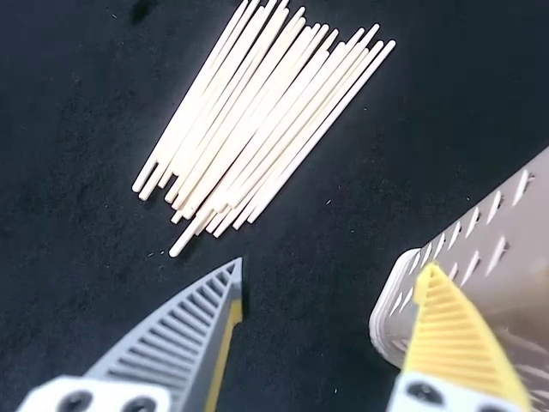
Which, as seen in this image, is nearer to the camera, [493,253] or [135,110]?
[493,253]

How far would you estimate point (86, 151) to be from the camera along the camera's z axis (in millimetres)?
282

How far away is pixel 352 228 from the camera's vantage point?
259 millimetres

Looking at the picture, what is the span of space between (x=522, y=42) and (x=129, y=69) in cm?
31.0

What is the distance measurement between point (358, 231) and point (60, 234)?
0.20 meters

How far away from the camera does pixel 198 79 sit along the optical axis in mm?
297

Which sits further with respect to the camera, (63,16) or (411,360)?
(63,16)

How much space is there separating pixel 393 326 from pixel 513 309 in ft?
0.31

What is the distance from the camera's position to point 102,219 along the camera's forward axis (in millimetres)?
268

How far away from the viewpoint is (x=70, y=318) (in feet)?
0.81

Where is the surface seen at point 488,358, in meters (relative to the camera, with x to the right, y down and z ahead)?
(0.049, 0.035, 0.086)

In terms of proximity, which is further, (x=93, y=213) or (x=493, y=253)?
(x=93, y=213)

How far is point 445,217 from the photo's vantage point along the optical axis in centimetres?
26.3

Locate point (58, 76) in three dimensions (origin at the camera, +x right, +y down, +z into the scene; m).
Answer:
(-0.157, -0.095, 0.298)

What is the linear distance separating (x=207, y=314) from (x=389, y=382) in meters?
0.17

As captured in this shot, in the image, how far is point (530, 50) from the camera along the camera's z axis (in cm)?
30.8

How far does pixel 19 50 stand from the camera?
30.7cm

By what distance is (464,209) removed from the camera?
0.870 feet

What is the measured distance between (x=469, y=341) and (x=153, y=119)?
255 millimetres

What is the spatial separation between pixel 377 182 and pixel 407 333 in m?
0.12

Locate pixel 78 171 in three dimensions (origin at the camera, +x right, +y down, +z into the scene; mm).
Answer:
(-132, -21, 278)
